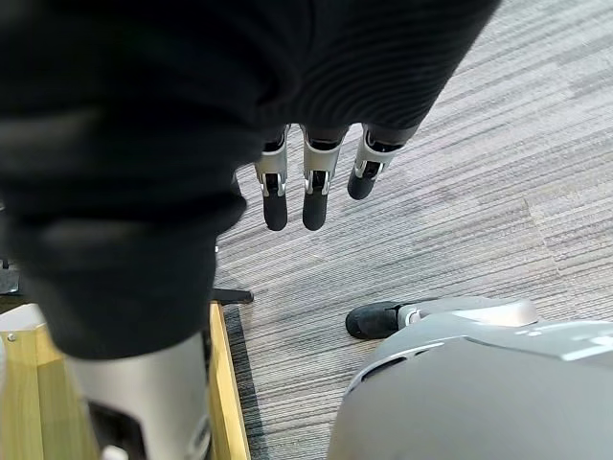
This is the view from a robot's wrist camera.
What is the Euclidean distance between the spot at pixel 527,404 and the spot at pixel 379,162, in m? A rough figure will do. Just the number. 0.12
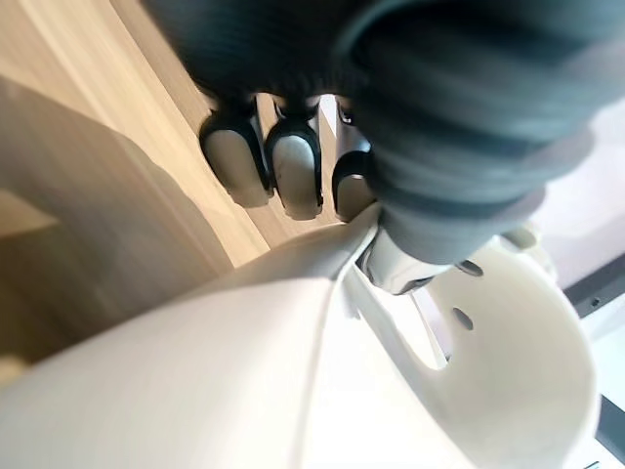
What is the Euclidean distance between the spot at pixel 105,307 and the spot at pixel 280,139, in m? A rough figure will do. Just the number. 0.06
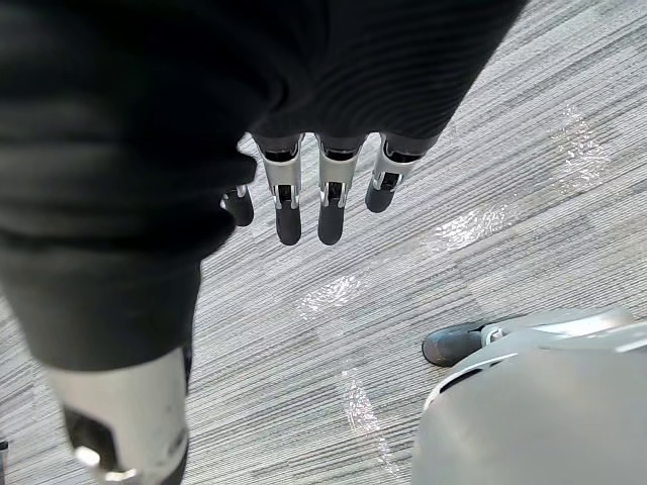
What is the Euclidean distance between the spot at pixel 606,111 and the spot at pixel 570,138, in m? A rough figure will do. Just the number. 0.07
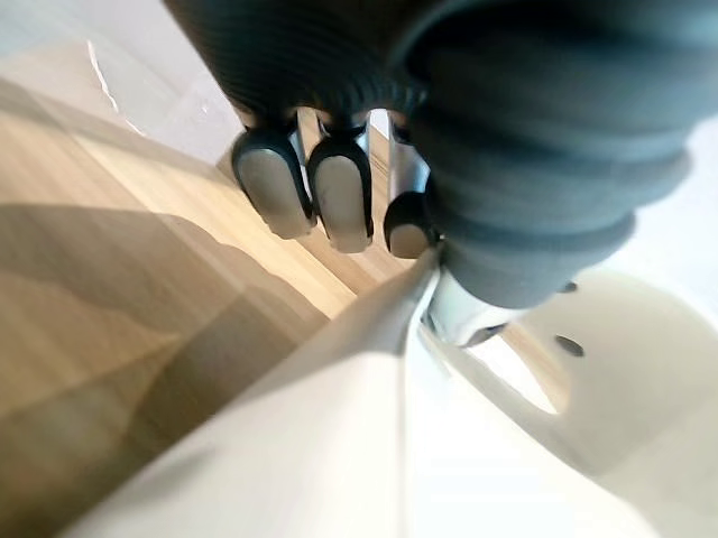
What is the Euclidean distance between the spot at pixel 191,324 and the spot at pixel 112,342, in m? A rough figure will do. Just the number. 0.02
